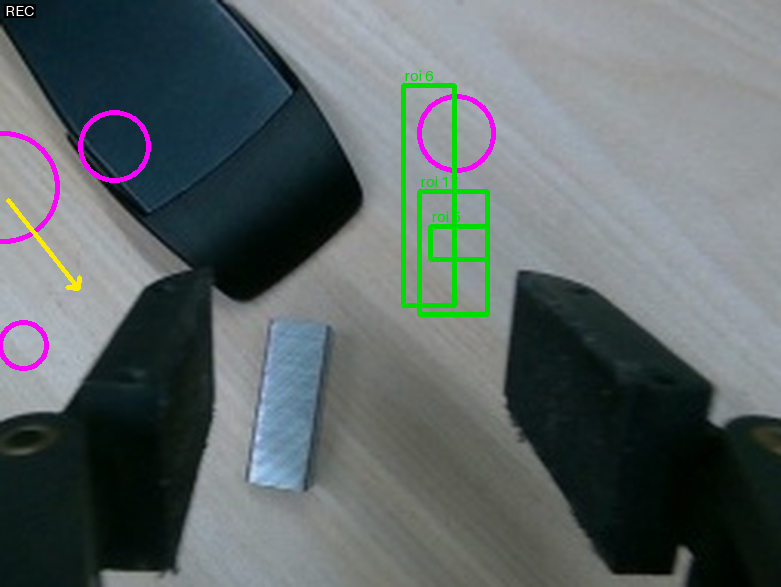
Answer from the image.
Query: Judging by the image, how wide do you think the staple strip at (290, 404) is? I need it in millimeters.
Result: 12 mm, roughly.
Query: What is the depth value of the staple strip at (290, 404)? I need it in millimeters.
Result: Close to 136 mm.
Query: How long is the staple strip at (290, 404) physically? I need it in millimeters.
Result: About 33 mm, I think.
